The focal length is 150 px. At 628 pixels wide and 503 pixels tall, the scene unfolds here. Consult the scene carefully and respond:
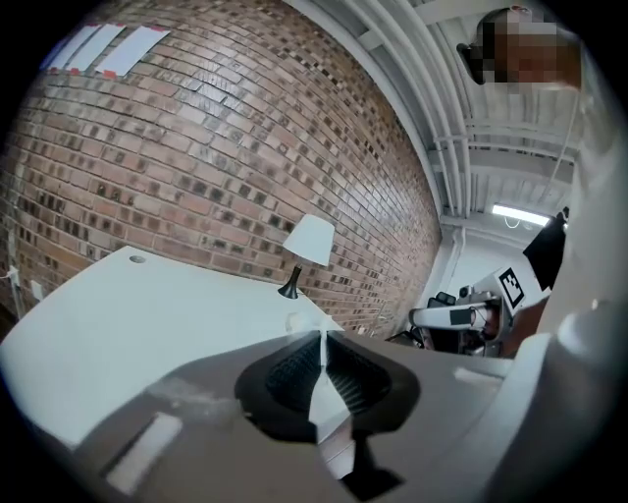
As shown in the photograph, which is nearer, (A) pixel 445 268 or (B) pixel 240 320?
(B) pixel 240 320

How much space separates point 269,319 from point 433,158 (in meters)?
2.55

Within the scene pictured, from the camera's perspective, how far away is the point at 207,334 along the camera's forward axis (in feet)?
0.80

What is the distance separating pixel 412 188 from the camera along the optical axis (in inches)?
52.02

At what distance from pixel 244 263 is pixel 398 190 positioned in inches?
52.67

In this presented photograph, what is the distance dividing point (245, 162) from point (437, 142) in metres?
1.81

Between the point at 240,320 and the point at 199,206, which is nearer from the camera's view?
the point at 240,320

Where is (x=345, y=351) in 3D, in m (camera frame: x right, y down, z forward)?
(0.017, 0.058, 0.081)

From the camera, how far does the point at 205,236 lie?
0.50 metres

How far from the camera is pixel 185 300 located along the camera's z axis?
298mm

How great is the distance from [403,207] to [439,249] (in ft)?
7.61

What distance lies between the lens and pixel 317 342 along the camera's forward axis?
0.323ft

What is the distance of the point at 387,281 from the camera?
1.47 metres

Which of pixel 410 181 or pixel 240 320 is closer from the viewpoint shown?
pixel 240 320

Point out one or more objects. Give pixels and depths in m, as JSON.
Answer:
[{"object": "tissue", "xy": [322, 393], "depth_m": 0.225}, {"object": "brick wall", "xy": [196, 157], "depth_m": 0.392}]

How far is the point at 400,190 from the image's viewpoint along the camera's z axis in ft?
3.91

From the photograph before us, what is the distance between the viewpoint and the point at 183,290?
324 millimetres

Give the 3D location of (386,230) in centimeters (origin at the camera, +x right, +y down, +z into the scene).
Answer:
(57.4, -22.4, 119.5)
